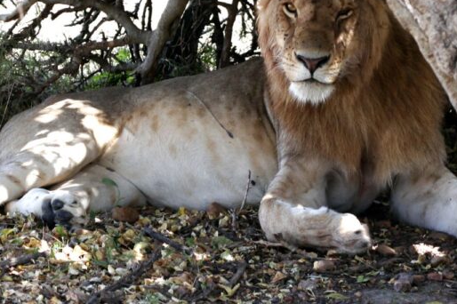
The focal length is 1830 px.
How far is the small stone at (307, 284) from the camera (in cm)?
783.4
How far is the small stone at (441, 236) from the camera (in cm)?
924.2
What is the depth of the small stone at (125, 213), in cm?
1006.2
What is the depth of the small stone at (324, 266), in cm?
813.3
